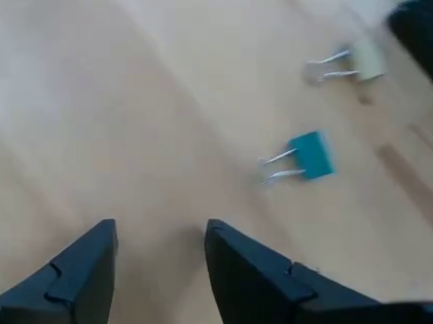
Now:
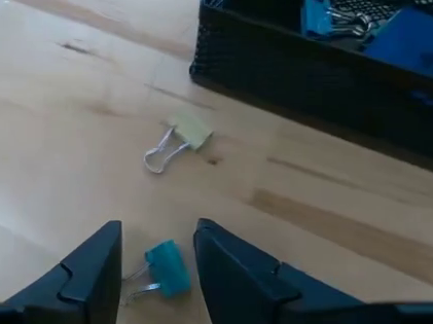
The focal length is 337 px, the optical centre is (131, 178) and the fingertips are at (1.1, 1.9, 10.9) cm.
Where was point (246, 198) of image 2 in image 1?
[376, 147]
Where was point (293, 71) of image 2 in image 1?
out of view
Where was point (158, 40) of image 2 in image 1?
out of view
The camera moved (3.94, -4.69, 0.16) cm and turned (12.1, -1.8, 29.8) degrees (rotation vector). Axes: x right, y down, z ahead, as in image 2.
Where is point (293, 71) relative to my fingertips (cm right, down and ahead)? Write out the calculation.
Same point in image 1: out of view, so can't triangulate
Depth by eye ≈ 10.2 cm
Right of the camera = (x - centre x) * depth / focal length = (293 - 131) * 10.2 / 337 = 4.9 cm
Down from the camera = (y - centre y) * depth / focal length = (71 - 178) * 10.2 / 337 = -3.2 cm
From the fingertips = (right, down, depth) - fingertips = (4.9, -3.2, 10.2) - (1.1, 1.9, 10.9) = (3.8, -5.1, -0.7) cm
Is that point where the fingertips would close? no
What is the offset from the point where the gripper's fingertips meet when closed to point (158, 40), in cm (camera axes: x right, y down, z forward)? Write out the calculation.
Same point in image 1: out of view, so can't triangulate
Depth by eye ≈ 13.1 cm
Right of the camera = (x - centre x) * depth / focal length = (158 - 131) * 13.1 / 337 = 1.0 cm
Down from the camera = (y - centre y) * depth / focal length = (40 - 178) * 13.1 / 337 = -5.4 cm
From the fingertips = (right, down, depth) - fingertips = (1.0, -5.4, 13.1) - (1.1, 1.9, 10.9) = (-0.1, -7.3, 2.2) cm
Is that point where the fingertips would close? no
